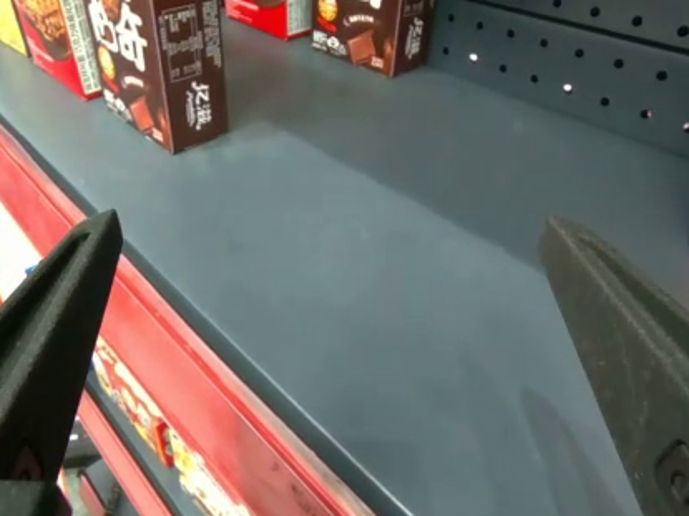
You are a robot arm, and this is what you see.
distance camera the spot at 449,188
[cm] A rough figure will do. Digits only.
34
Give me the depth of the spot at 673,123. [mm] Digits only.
409
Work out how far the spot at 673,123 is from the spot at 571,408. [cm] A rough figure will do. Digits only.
28
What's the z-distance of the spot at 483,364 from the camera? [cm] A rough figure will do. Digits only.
25
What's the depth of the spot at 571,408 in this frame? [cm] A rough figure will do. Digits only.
23
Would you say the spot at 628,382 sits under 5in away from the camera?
Yes.
